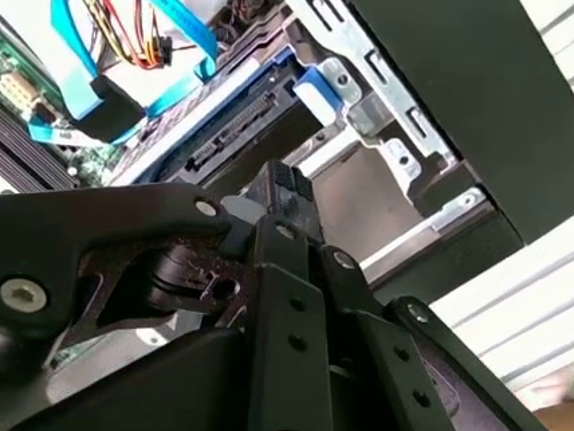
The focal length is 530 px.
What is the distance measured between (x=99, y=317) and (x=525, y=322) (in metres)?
0.400

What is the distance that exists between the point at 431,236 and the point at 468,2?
77 mm

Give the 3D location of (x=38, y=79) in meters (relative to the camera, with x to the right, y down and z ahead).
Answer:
(-0.148, -0.081, 0.307)

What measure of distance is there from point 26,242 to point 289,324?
1.69 inches

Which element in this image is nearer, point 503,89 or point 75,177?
point 503,89

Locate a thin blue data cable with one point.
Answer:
[170,6]

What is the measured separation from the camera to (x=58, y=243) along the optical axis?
80mm

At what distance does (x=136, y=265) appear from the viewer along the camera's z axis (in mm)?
107

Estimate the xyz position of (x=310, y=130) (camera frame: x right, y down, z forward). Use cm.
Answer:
(0.8, -2.9, 18.6)

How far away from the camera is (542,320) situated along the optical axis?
42.4 cm

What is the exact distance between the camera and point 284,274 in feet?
0.329

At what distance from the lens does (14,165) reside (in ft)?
1.062

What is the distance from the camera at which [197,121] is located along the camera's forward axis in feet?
0.618

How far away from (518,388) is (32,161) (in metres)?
0.421

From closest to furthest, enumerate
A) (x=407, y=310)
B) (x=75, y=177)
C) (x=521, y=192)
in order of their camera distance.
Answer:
(x=407, y=310) → (x=521, y=192) → (x=75, y=177)

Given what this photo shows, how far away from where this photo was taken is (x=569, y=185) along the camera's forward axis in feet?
0.584

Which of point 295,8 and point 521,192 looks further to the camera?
point 521,192

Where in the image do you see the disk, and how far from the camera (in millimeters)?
(238, 140), 187 millimeters

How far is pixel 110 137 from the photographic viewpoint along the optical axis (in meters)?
0.132
